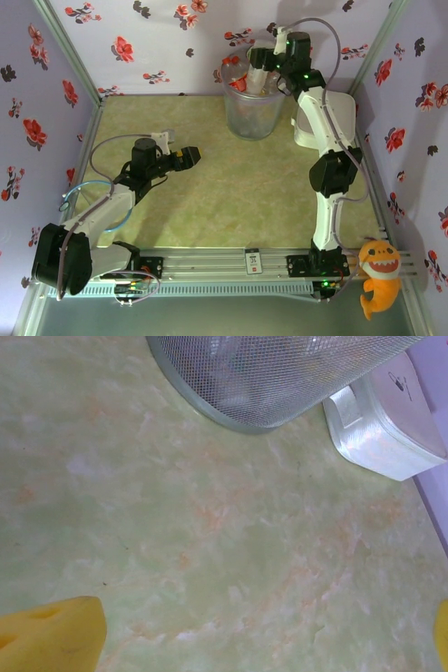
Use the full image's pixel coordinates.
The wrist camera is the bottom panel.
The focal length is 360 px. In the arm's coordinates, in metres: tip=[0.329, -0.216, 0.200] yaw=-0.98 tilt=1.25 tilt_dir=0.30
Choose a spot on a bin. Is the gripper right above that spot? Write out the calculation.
Bin: at (292, 346)
Spot straight below the gripper: (63, 667)
Gap right in the picture ≈ 0.071 m
Gap up in the picture ≈ 0.250 m
Picture right, in the arm's axes = (cos(yaw), sin(yaw)) = (cos(-0.98), sin(-0.98)) = (0.557, -0.830)
Picture up, in the arm's axes = (-sin(yaw), cos(yaw)) = (0.830, 0.557)
Move = gap right × picture right + gap up × picture up = 0.071 × (0.557, -0.830) + 0.250 × (0.830, 0.557) = (0.247, 0.080) m
Goal = tip + move = (0.329, -0.216) + (0.247, 0.080) = (0.576, -0.136) m
Distance to move = √(0.247² + 0.080²) = 0.260 m
Lined up (within 0.02 m)? 0.260 ≥ 0.02, so no
